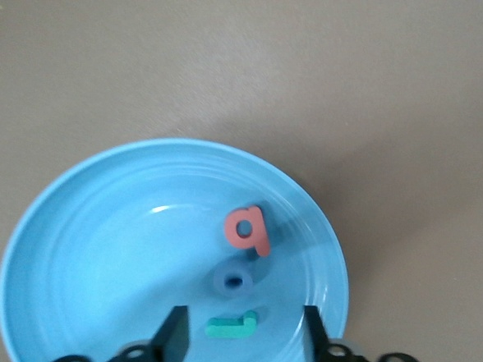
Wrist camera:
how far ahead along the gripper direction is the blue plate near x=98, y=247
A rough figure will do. around 3 cm
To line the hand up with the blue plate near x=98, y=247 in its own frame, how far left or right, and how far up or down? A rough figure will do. left 9 cm / up 3 cm
